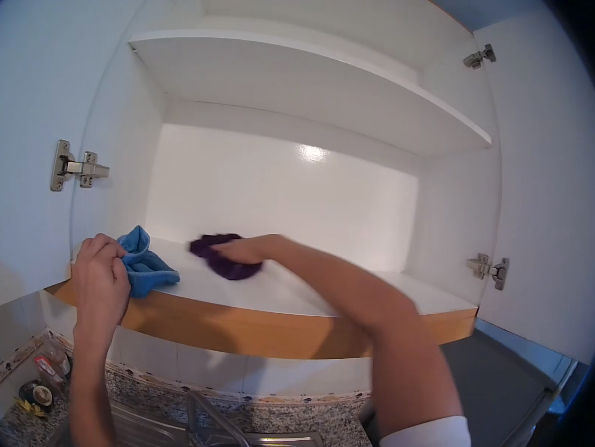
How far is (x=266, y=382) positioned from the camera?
0.576m

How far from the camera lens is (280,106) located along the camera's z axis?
0.466m

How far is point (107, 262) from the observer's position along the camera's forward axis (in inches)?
7.24

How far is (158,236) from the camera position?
0.456 m

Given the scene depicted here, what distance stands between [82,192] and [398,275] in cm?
72.9

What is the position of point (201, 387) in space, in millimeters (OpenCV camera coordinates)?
(-283, 521, 530)

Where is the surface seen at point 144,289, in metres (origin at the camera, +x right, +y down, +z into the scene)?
(-0.171, 0.077, 0.208)

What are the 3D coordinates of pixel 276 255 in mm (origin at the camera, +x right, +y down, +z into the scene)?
(-31, 47, 338)

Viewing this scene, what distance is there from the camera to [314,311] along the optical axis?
0.860 feet

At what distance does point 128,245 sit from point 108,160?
0.955ft

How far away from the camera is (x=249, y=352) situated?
0.259 meters

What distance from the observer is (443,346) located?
33.9cm

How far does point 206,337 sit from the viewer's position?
24.5 cm

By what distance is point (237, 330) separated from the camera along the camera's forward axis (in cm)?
24.9
